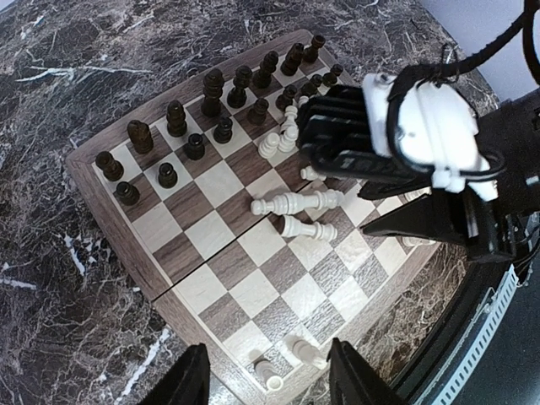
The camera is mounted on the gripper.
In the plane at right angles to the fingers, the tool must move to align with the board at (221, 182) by 3.7 centimetres left and 0.8 centimetres up.
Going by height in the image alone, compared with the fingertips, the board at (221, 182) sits higher.
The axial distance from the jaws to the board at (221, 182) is 15.8 centimetres.
